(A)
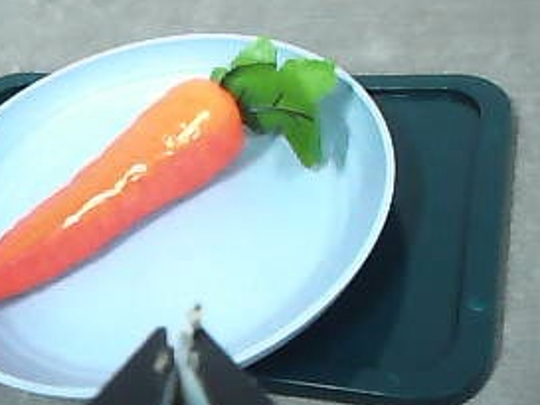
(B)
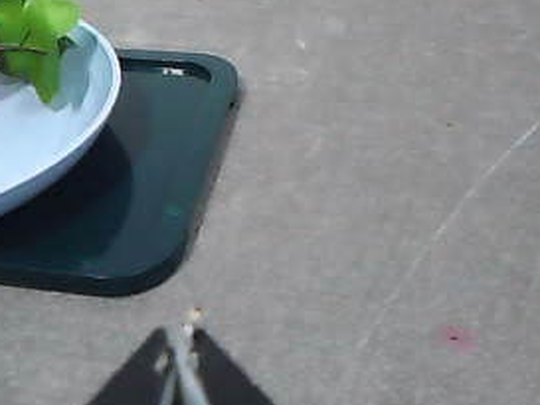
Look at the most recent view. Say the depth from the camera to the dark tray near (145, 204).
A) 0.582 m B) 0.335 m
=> B
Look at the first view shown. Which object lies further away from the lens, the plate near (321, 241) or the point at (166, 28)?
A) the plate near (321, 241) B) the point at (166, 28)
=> B
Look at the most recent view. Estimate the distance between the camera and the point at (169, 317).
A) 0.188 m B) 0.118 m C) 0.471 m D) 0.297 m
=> D
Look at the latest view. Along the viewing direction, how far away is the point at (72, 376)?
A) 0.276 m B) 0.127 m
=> A
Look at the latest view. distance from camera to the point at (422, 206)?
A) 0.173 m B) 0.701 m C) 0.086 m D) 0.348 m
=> D
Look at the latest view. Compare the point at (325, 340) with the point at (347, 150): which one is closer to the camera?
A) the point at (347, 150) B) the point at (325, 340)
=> B
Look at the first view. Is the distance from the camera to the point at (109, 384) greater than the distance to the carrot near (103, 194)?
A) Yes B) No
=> B
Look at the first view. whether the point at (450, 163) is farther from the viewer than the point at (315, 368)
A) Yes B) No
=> A
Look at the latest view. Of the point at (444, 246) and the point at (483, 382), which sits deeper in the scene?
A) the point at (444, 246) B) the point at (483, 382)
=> A
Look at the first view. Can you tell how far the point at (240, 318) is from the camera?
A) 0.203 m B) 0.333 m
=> B
